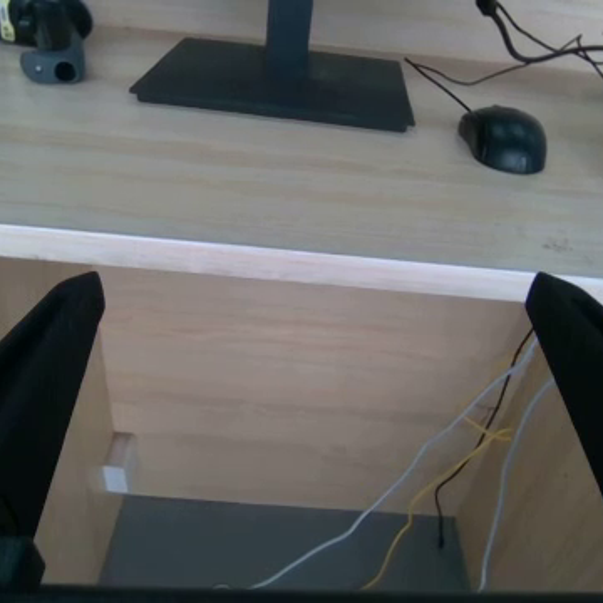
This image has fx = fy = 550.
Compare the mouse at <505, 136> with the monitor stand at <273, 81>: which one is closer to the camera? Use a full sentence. Between the mouse at <505, 136> and the monitor stand at <273, 81>, the one closer to the camera is the mouse.
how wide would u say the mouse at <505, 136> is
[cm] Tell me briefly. The mouse at <505, 136> is roughly 5.3 cm across.
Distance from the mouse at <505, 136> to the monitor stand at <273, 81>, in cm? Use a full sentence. The direct distance between the monitor stand at <273, 81> and the mouse at <505, 136> works out to 19.6 cm.
